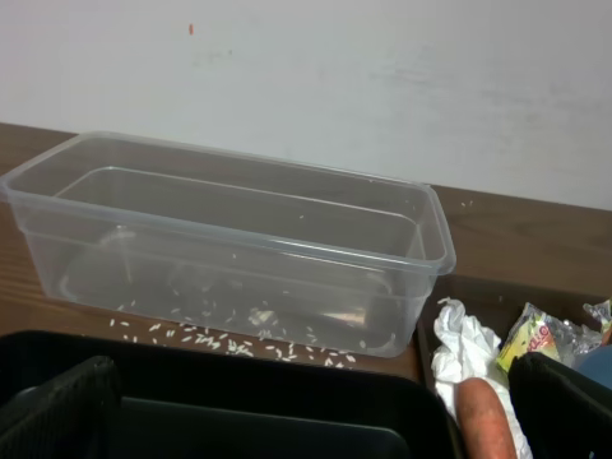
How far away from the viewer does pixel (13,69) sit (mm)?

589

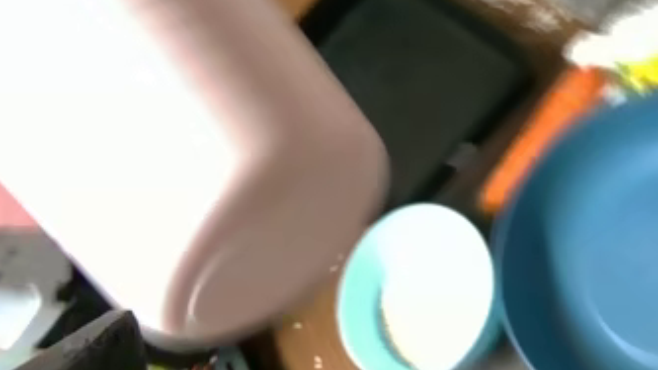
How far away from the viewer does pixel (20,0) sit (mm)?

130

